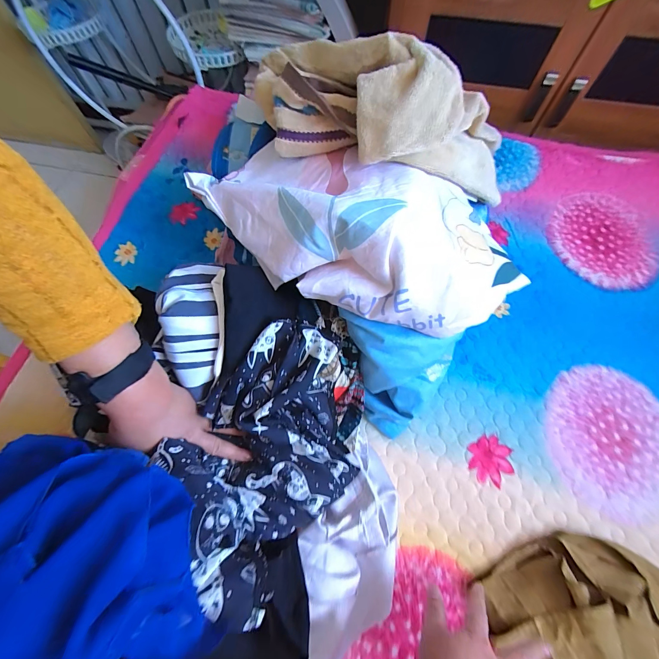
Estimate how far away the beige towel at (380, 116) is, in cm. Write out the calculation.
Edges: (255, 79), (501, 136)
Real size ≈ 31.7 cm
Apparent size = √((501 - 255)² + (136 - 79)²) = 253 px
Focal length ≈ 300 px
Depth = focal length × real size / apparent size = 300 × 31.7 / 253 = 37.6 cm
